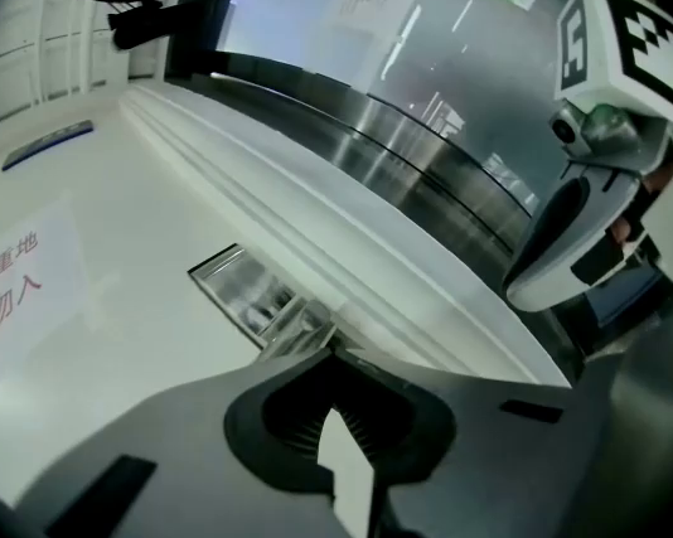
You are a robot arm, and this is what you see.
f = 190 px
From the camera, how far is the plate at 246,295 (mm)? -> ~179 millimetres
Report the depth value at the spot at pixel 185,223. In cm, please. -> ~19.5 centimetres
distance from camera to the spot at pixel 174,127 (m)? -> ~0.249 metres
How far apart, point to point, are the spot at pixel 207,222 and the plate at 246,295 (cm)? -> ~12.0 centimetres
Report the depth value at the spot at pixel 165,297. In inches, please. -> ~5.6 inches
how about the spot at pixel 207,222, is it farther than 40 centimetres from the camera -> no
